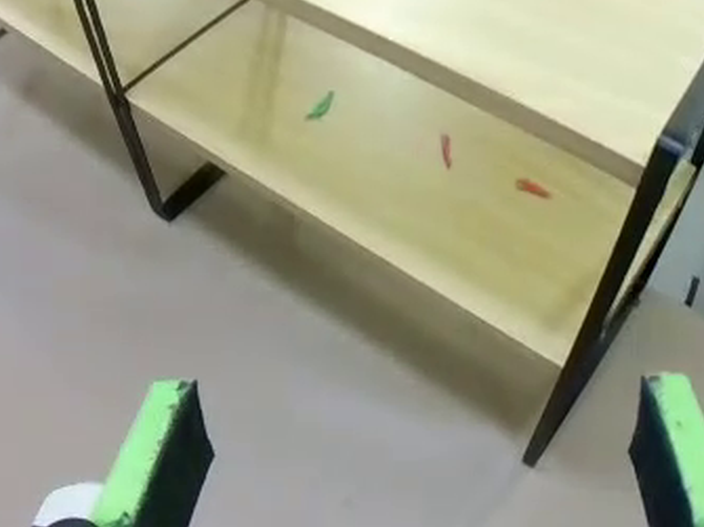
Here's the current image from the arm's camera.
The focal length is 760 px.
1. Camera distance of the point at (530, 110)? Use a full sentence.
Along the camera's viewing axis, the point at (530, 110) is 12.0 inches out.
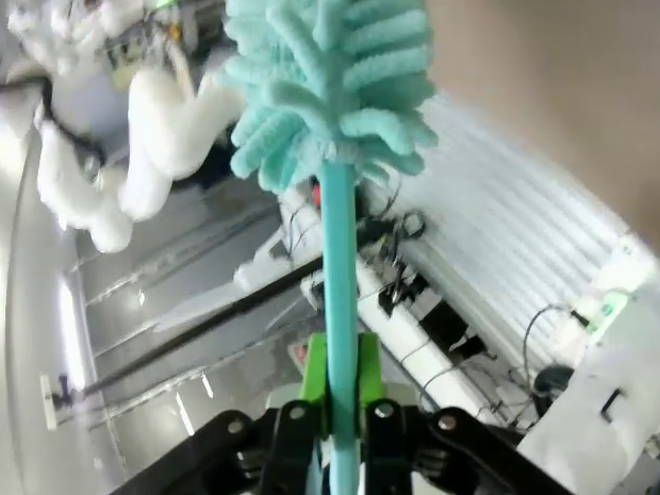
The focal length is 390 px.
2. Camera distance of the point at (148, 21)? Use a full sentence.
Along the camera's viewing axis, the point at (148, 21) is 68.4 inches out.
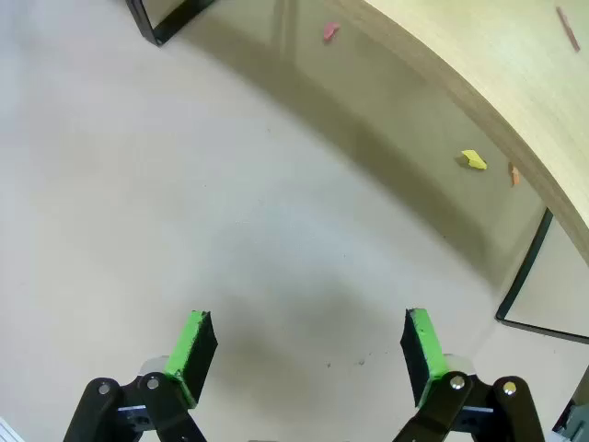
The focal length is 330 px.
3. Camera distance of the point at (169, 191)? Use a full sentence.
Along the camera's viewing axis, the point at (169, 191) is 9.4 inches out.
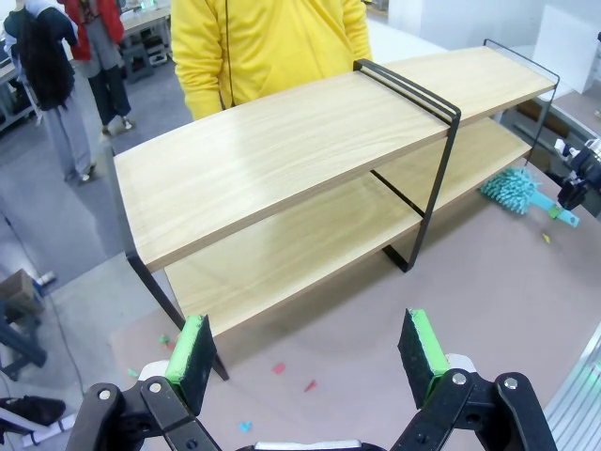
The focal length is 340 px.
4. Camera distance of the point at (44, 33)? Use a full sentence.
Along the camera's viewing axis, the point at (44, 33) is 52.4 inches out.
